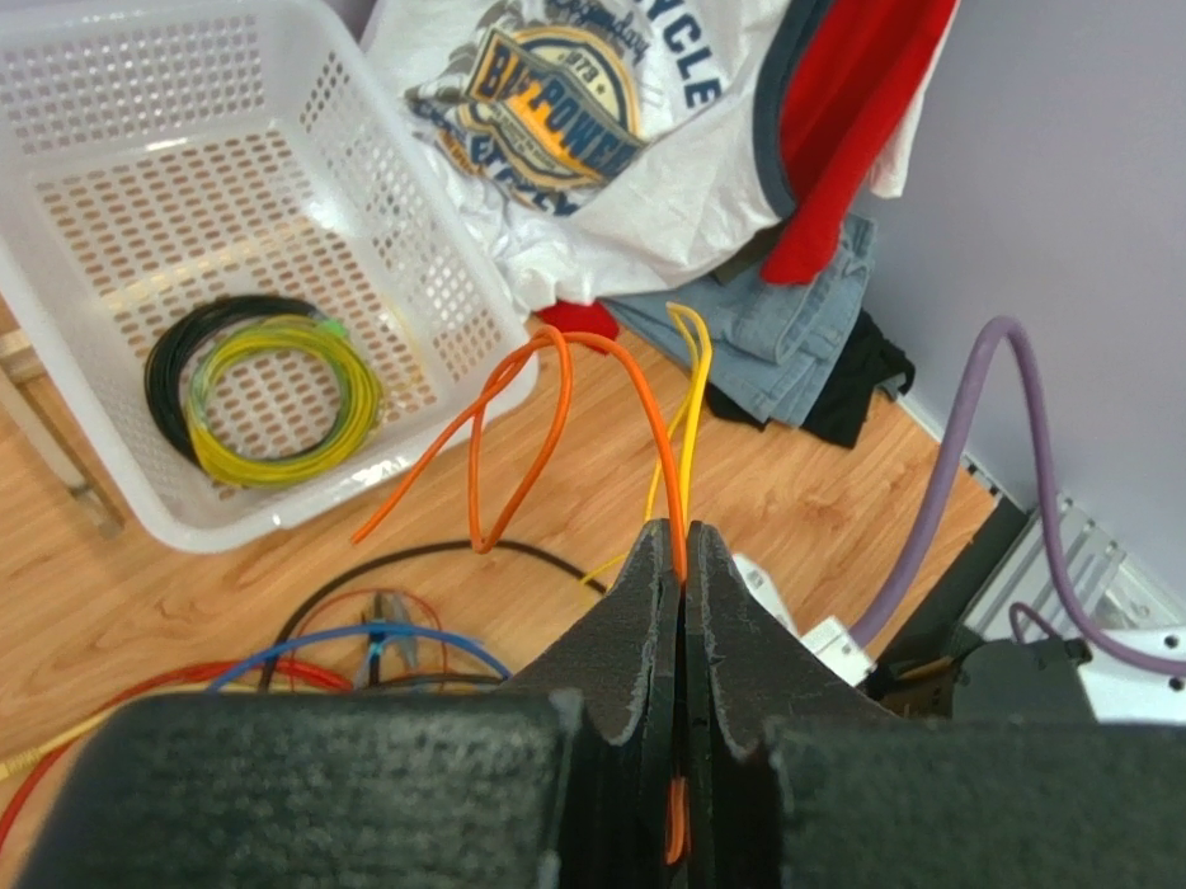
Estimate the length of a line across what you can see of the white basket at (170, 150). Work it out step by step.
Real size ≈ 27.3 cm
Edge pixels: (26, 332), (393, 110)
Size in pixels = √((393 − 26)² + (332 − 110)²) = 429 px
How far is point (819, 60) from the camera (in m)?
0.57
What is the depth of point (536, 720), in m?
0.03
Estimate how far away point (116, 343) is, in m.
0.56
